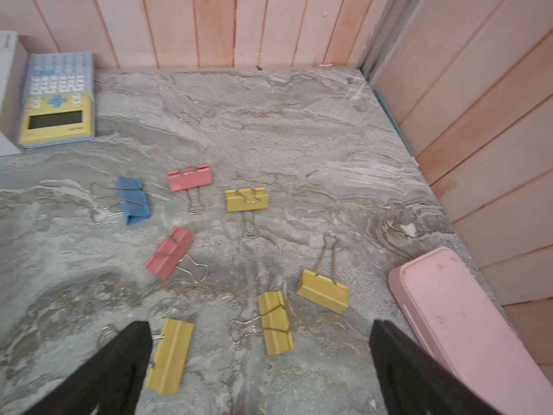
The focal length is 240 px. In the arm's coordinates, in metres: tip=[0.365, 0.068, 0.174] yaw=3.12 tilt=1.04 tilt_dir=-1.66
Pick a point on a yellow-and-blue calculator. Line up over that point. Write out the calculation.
Yellow-and-blue calculator: at (58, 101)
Going straight down, the gripper lands at: (243, 351)
Offset right in the picture ≈ -0.263 m
Offset up in the picture ≈ 0.260 m
Picture right, in the arm's axes = (cos(yaw), sin(yaw)) = (cos(3.12), sin(3.12)) = (-1.000, 0.022)
Picture up, in the arm's axes = (-sin(yaw), cos(yaw)) = (-0.022, -1.000)
Move = offset right × picture right + offset up × picture up = -0.263 × (-1.000, 0.022) + 0.260 × (-0.022, -1.000) = (0.257, -0.266) m
Goal = tip + move = (0.365, 0.068) + (0.257, -0.266) = (0.622, -0.198) m
Distance to move = √(0.257² + (-0.266)²) = 0.370 m
Lined up to begin with (within 0.02 m)? 0.370 ≥ 0.02, so no
